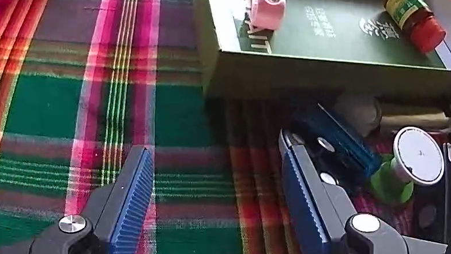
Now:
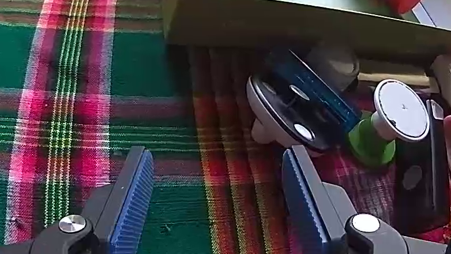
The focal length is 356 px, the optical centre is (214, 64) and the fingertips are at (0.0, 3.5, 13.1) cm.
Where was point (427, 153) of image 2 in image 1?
[441, 194]
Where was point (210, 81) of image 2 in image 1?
[246, 133]
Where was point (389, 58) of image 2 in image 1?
[411, 101]
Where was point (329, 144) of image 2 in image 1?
[351, 189]
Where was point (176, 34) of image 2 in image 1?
[214, 90]
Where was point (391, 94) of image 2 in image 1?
[409, 142]
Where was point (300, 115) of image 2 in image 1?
[326, 164]
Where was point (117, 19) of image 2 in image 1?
[159, 72]
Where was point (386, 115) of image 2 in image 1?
[404, 163]
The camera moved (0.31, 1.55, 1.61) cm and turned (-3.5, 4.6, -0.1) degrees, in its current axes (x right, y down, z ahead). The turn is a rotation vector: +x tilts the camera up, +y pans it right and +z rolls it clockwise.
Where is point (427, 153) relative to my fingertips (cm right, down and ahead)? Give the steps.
In image 1: (441, 194)
Lens distortion: too large to triangulate
Depth ≈ 14.5 cm
Right of the camera ≈ 10.2 cm
Down from the camera ≈ 4.3 cm
From the fingertips = (right, down, depth) − fingertips = (10.2, 4.3, 14.5) − (0.0, 3.5, 13.1) = (10.2, 0.8, 1.4) cm
If I closed now, would that point be between the fingertips? no
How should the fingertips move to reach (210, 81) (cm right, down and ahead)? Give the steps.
In image 1: (246, 133)
Lens distortion: small
Corrected for the turn = (246, 133) rotated by (3.5, -4.6, 0.1) degrees = (217, 110)
Parallax in y = 110 − 81 = 29 px
Pixels from centre = 110 − 64 = 46 px
Depth = (focal length × move down − pixels from centre × move ahead) ÷ parallax = (356 × 1.55 − 46 × 1.61) ÷ 29 = (551.8 − 74.06) ÷ 29 = 477.74 ÷ 29 = 16.5 cm
Right of the camera = (x − centre x) × depth ÷ focal length = (210 − 214) × 16.5 ÷ 356 = -0.2 cm
Down from the camera = (y − centre y) × depth ÷ focal length = (81 − 64) × 16.5 ÷ 356 = 0.8 cm
From the fingertips = (right, down, depth) − fingertips = (-0.2, 0.8, 16.5) − (0.0, 3.5, 13.1) = (-0.2, -2.7, 3.4) cm
If I closed now, would that point be between the fingertips? no
